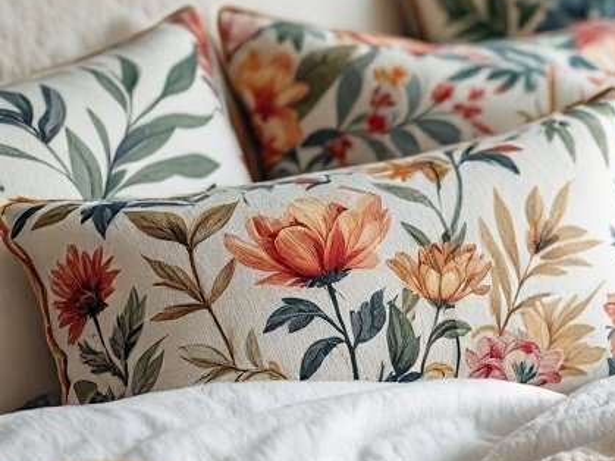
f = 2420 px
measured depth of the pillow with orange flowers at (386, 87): 2.19 m
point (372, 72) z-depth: 2.20 m
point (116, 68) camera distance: 2.12 m
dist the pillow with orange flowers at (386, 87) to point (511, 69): 0.11 m
